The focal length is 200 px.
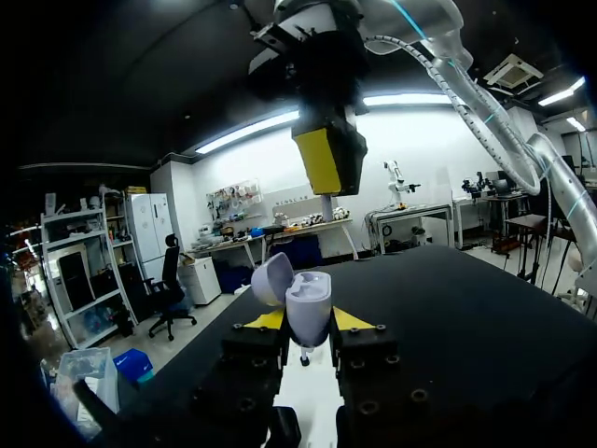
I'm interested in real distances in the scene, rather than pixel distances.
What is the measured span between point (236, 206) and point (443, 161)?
364.9 cm

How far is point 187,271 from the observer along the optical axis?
7.419 ft

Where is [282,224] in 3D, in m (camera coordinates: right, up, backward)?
(-0.462, 0.160, -3.001)

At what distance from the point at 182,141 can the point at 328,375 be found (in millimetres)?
4037

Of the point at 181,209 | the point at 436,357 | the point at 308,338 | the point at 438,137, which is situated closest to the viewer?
the point at 308,338

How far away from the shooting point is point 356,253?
3.064 metres

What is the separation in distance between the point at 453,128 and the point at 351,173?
3896 mm

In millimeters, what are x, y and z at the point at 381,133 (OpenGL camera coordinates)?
(1118, 1635, -2719)

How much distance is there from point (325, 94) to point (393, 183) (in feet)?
9.024

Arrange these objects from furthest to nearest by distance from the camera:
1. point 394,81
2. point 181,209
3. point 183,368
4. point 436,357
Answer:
point 181,209, point 394,81, point 183,368, point 436,357

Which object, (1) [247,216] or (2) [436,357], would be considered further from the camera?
(1) [247,216]

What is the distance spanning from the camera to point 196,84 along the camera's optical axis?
189.0 cm

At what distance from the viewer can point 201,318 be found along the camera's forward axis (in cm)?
193.6

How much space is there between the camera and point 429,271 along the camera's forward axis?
428 millimetres

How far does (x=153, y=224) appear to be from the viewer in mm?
2421

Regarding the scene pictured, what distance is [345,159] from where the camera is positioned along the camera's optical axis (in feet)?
0.379

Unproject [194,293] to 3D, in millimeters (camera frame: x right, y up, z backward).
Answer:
(-1641, -817, -2305)

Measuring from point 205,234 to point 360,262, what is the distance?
3.269m

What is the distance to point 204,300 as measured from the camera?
2302mm

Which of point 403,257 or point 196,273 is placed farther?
point 196,273

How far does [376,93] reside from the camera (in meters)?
2.240

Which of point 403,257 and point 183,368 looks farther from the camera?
point 403,257

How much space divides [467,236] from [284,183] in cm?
327.8
